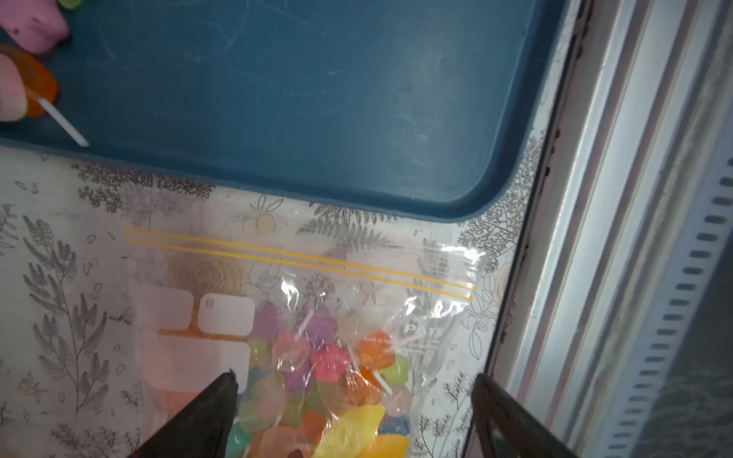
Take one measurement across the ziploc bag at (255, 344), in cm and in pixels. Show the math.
Actual size ≈ 18.5 cm
Edges: (137, 342), (446, 349)
Size in the image = √((446 - 137)² + (349 - 342)²) = 309 px
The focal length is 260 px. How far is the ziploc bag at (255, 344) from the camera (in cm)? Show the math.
Distance = focal length × actual size / size in the image = 260 × 18.5 / 309 = 15.6 cm
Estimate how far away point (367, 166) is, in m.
0.135
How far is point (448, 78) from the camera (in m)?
0.129
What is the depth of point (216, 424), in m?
0.079
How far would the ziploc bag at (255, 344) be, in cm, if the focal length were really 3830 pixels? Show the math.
Distance = focal length × actual size / size in the image = 3830 × 18.5 / 309 = 229.3 cm
